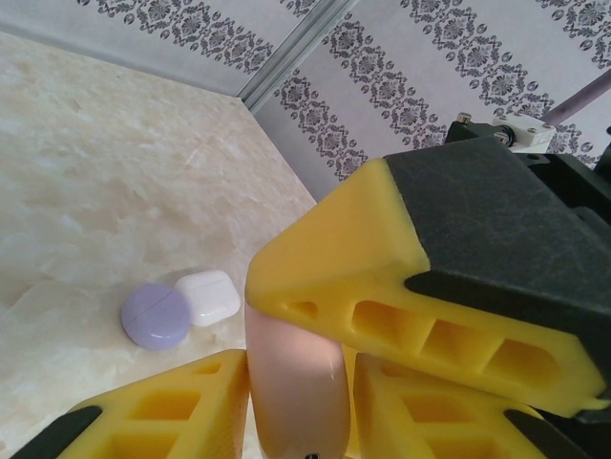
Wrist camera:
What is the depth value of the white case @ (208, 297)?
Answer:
It's about 12.0 inches away.
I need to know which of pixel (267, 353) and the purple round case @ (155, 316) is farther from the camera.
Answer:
Farther: the purple round case @ (155, 316)
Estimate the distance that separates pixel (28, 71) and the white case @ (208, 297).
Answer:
I'd say 10.5 inches.
